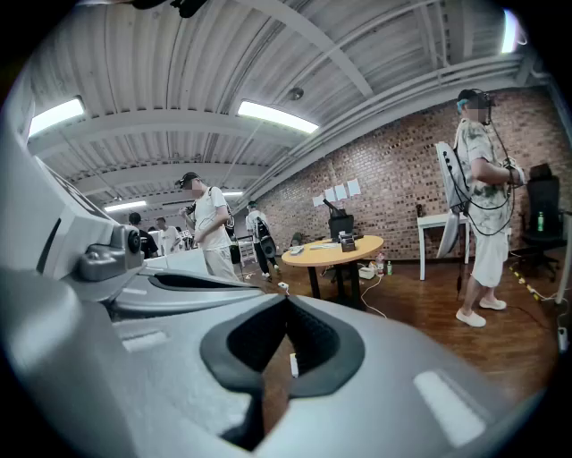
Say the depth of the point at (276, 276). Report lengths in meters.

2.97 meters.

Compute the depth of the point at (362, 243) in camera coordinates. Report lengths in meters.

1.11 meters.

Distance between the point at (203, 123) and the point at (276, 276) please
Report lengths in meters.

3.20 meters.

What distance separates the point at (340, 125) from the camera, in meters?

1.99 meters.

What's the distance from my viewpoint to the point at (400, 212), in meters?

1.85 meters.

What is the distance between the point at (400, 212) and the point at (376, 209), measured point to point, in meters?

0.42 meters.

Note to self: check how much farther the point at (376, 209) is from the camera than the point at (400, 182). Report lengths in meters.

0.40 meters.

4 meters — is the point at (203, 123) closer than that to the camera? True or false?

True.

